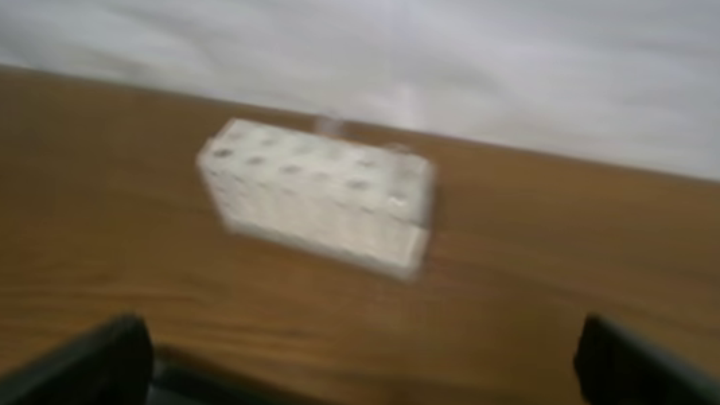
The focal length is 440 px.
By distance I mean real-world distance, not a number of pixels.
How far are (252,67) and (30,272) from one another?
0.304m

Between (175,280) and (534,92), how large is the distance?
0.375 metres

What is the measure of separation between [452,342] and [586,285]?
0.124 m

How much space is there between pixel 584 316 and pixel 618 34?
23.3cm

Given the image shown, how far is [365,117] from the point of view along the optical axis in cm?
51.2

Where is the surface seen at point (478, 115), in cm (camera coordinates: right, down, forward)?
(12.4, -9.2, 46.0)

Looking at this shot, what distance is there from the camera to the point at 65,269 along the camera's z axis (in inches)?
15.75

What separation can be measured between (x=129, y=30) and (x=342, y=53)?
276 mm

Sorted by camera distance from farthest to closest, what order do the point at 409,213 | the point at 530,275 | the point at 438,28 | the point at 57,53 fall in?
the point at 57,53
the point at 438,28
the point at 530,275
the point at 409,213

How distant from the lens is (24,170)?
499mm

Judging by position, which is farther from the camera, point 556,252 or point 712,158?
point 712,158

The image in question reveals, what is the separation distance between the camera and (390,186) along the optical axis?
1.064ft

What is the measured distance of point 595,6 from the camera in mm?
350

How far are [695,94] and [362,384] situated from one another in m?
0.369

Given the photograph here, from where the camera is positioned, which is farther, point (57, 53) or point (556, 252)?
point (57, 53)

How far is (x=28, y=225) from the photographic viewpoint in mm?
440

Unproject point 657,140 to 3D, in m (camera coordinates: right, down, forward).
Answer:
(0.285, -0.059, 0.415)

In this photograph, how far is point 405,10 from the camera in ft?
1.324

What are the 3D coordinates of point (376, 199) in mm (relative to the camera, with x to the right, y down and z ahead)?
(12, -2, 319)

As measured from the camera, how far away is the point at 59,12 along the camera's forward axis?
1.810 ft

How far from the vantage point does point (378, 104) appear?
49.1 centimetres

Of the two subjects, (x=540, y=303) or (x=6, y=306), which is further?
(x=6, y=306)

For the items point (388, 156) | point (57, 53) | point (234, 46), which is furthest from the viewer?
point (57, 53)
